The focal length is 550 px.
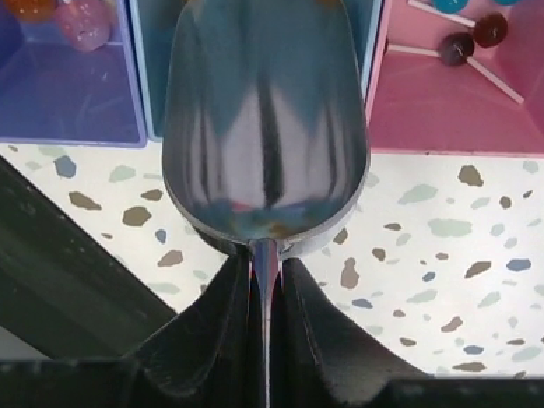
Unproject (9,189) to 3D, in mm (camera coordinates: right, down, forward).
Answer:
(-146, -8, 305)

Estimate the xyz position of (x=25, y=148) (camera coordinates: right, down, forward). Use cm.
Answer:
(-12.9, -2.9, 28.8)

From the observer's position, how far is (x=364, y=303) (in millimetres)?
381

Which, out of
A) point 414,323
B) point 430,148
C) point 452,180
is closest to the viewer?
point 430,148

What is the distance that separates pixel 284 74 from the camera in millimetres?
141

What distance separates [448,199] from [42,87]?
218 millimetres

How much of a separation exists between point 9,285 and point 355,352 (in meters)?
0.33

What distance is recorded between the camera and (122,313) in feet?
1.26

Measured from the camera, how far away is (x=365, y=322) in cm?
39.6

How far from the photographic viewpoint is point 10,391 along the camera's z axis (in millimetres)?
33

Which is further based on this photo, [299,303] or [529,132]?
[529,132]

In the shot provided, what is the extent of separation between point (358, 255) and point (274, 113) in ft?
0.73

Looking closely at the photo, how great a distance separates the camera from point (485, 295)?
0.37m

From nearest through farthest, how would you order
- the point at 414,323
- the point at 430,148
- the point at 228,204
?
1. the point at 228,204
2. the point at 430,148
3. the point at 414,323

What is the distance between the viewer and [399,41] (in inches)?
9.29

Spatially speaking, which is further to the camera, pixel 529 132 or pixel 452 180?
pixel 452 180

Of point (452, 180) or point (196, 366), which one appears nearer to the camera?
point (196, 366)

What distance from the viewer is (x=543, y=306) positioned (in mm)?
383

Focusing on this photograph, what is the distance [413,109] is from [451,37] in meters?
0.05

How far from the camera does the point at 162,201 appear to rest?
314 mm

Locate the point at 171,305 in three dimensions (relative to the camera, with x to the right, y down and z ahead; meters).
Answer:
(-0.070, 0.070, 0.383)

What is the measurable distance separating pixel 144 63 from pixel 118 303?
241 mm
